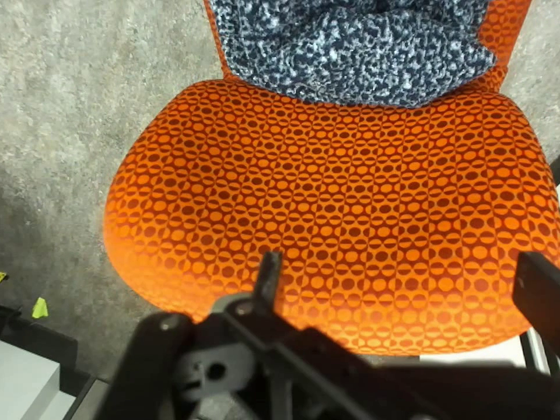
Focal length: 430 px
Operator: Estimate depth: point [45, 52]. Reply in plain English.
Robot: Point [45, 52] appears at a camera distance of 1.48 m.
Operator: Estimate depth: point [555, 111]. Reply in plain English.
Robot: Point [555, 111] appears at a camera distance of 1.12 m.
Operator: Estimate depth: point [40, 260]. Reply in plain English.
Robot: Point [40, 260] appears at a camera distance of 2.22 m.
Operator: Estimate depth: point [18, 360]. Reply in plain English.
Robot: Point [18, 360] appears at a camera distance of 2.47 m.
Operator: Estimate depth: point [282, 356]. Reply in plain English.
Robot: Point [282, 356] appears at a camera distance of 0.09 m.
